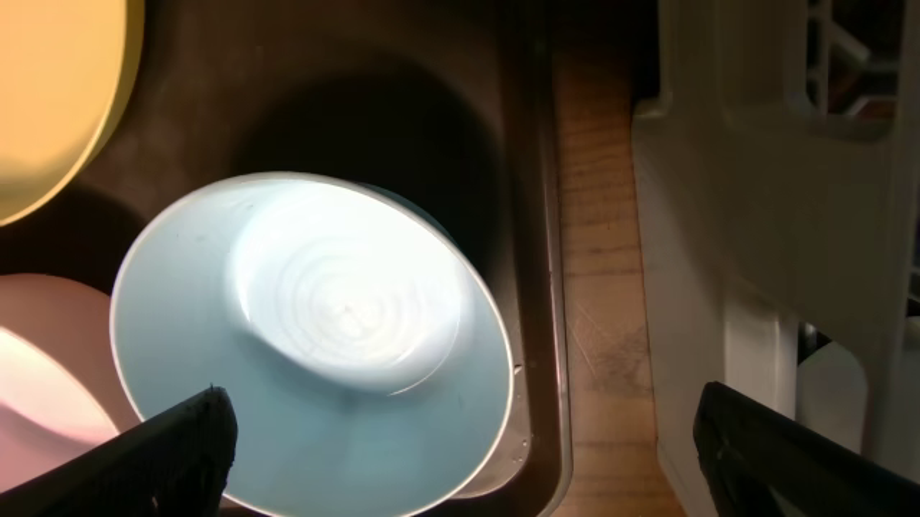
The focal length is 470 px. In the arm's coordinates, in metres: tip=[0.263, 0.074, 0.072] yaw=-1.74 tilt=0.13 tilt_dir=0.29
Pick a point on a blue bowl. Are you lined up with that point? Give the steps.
Blue bowl: at (368, 438)
Spot straight below the gripper: (468, 289)
Error right in the picture ≈ -0.037 m
Error up in the picture ≈ -0.058 m
Picture right, in the arm's axes = (cos(yaw), sin(yaw)) = (cos(-1.74), sin(-1.74)) = (-0.168, -0.986)
Picture up, in the arm's axes = (-sin(yaw), cos(yaw)) = (0.986, -0.168)
Move = error right × picture right + error up × picture up = -0.037 × (-0.168, -0.986) + (-0.058) × (0.986, -0.168) = (-0.051, 0.046) m
New position = tip + move = (0.263, 0.074) + (-0.051, 0.046) = (0.212, 0.120) m
Length of the move = √((-0.051)² + 0.046²) = 0.069 m
Lined up (within 0.02 m)? 0.069 ≥ 0.02, so no
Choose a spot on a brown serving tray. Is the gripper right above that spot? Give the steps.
Brown serving tray: at (384, 94)
Spot straight below the gripper: (468, 289)
Error right in the picture ≈ -0.029 m
Error up in the picture ≈ 0.066 m
Picture right, in the arm's axes = (cos(yaw), sin(yaw)) = (cos(-1.74), sin(-1.74)) = (-0.168, -0.986)
Picture up, in the arm's axes = (-sin(yaw), cos(yaw)) = (0.986, -0.168)
Move = error right × picture right + error up × picture up = -0.029 × (-0.168, -0.986) + 0.066 × (0.986, -0.168) = (0.070, 0.018) m
New position = tip + move = (0.263, 0.074) + (0.070, 0.018) = (0.333, 0.092) m
Length of the move = √(0.070² + 0.018²) = 0.072 m
Lined up (within 0.02 m)? 0.072 ≥ 0.02, so no
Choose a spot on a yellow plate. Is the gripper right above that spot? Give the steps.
Yellow plate: at (68, 38)
Spot straight below the gripper: (468, 289)
Error right in the picture ≈ -0.132 m
Error up in the picture ≈ 0.083 m
Picture right, in the arm's axes = (cos(yaw), sin(yaw)) = (cos(-1.74), sin(-1.74)) = (-0.168, -0.986)
Picture up, in the arm's axes = (-sin(yaw), cos(yaw)) = (0.986, -0.168)
Move = error right × picture right + error up × picture up = -0.132 × (-0.168, -0.986) + 0.083 × (0.986, -0.168) = (0.104, 0.116) m
New position = tip + move = (0.263, 0.074) + (0.104, 0.116) = (0.367, 0.190) m
Length of the move = √(0.104² + 0.116²) = 0.156 m
Lined up (within 0.02 m)? 0.156 ≥ 0.02, so no
